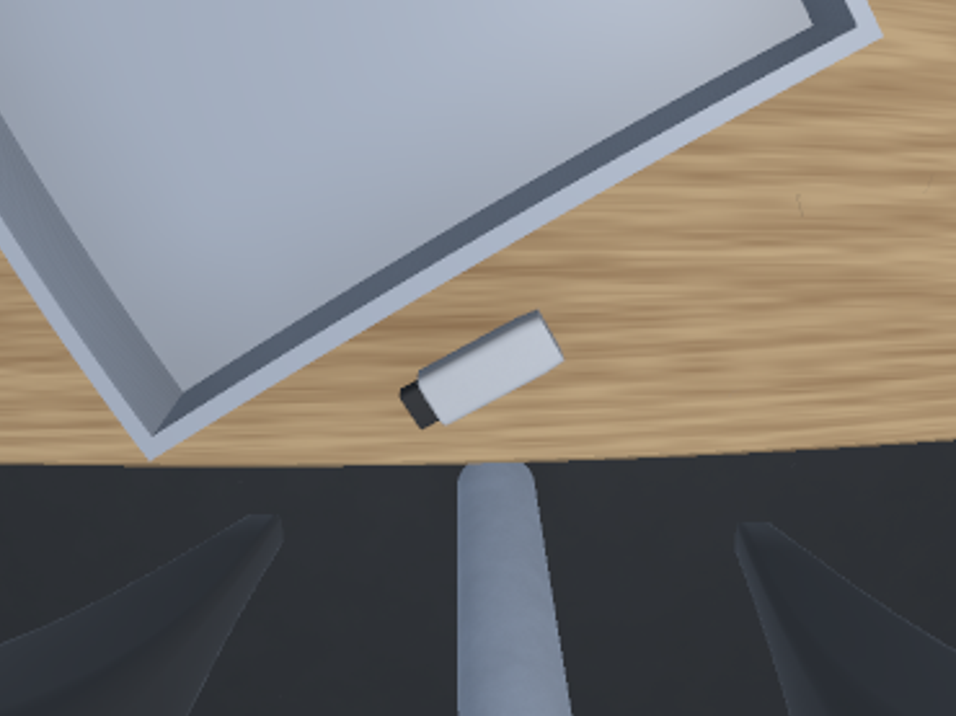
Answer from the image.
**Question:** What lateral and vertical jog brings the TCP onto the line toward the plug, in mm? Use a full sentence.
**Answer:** The sideways and vertical offset from the gripper's axis to the plug is 12 mm left and 5 mm up.

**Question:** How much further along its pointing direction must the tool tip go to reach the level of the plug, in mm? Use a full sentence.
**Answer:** The remaining forward travel before the fingers are even with the plug is 91 mm.

